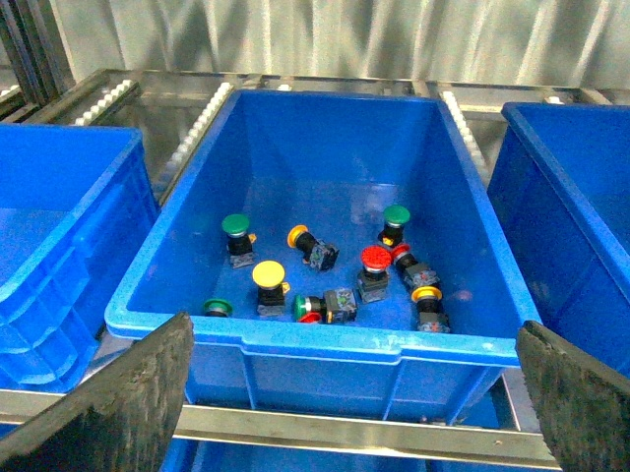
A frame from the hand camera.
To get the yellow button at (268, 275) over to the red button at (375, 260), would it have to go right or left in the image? right
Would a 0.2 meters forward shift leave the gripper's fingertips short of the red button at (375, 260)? yes
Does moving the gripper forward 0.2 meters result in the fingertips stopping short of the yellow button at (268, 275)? yes
